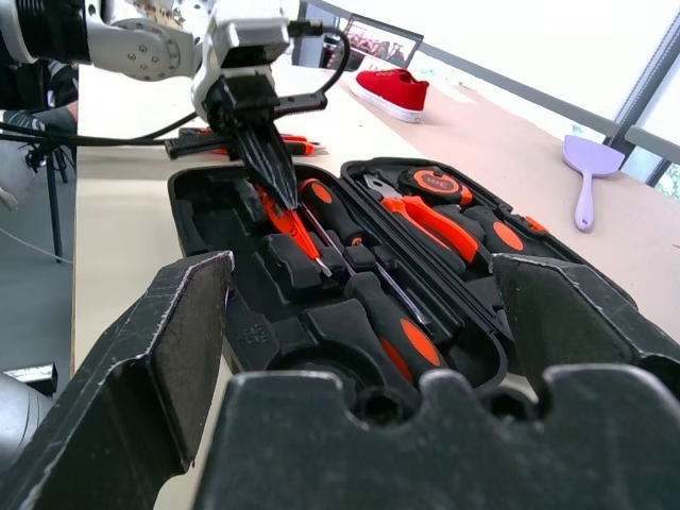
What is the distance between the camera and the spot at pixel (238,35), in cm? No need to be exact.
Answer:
Approximately 25 cm
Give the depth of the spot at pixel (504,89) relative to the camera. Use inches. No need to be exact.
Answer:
Approximately 36 in
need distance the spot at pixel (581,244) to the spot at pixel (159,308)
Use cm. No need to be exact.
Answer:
Approximately 47 cm
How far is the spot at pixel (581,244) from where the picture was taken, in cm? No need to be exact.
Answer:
Approximately 44 cm
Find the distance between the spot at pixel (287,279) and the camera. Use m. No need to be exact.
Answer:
Approximately 0.26 m
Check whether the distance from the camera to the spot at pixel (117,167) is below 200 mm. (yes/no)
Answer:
No
